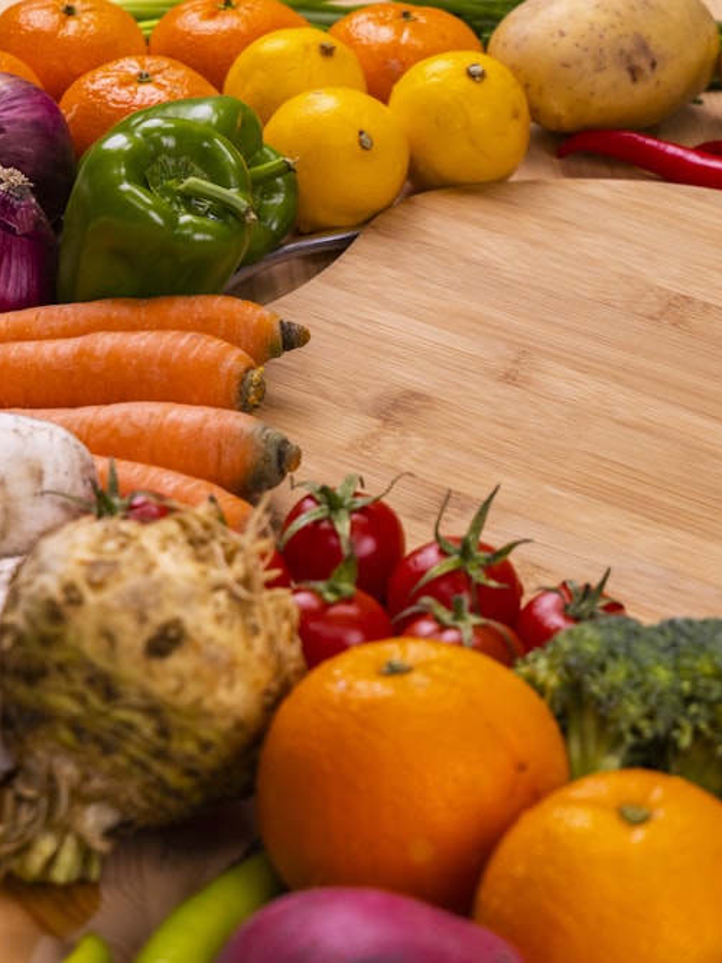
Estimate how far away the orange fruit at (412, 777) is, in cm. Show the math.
Edge pixels: (255, 779), (569, 779)
Real span ~ 27.1 cm
Span in the image = 569 - 255 = 314 px
Focal length ~ 1600 px
Depth = focal length * real span / span in the image = 1600 * 27.1 / 314 = 138.1 cm
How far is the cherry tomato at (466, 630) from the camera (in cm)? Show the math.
Edge pixels: (396, 617), (523, 653)
Real span ~ 14.0 cm
Span in the image = sqrt((523 - 396)**2 + (653 - 617)**2) = 132 px
Depth = focal length * real span / span in the image = 1600 * 14.0 / 132 = 169.7 cm
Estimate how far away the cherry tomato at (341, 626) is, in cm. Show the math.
Edge pixels: (298, 628), (392, 628)
Real span ~ 9.9 cm
Span in the image = 392 - 298 = 94 px
Depth = focal length * real span / span in the image = 1600 * 9.9 / 94 = 168.5 cm
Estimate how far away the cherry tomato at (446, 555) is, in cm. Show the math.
Edge pixels: (498, 485), (498, 622)
Real span ~ 15.5 cm
Span in the image = 622 - 485 = 137 px
Depth = focal length * real span / span in the image = 1600 * 15.5 / 137 = 181.0 cm
